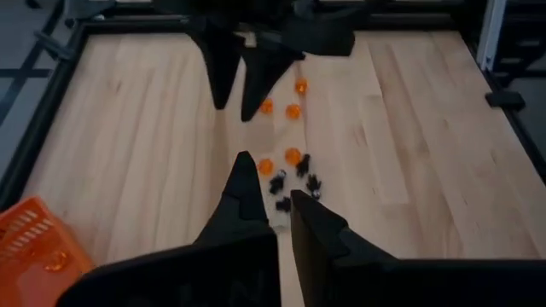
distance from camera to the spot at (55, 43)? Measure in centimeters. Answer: 46.6 cm
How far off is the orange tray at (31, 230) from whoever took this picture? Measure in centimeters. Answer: 32.7 cm
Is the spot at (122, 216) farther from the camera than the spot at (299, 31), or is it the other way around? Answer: The spot at (122, 216)
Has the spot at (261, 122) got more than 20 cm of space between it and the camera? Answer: Yes
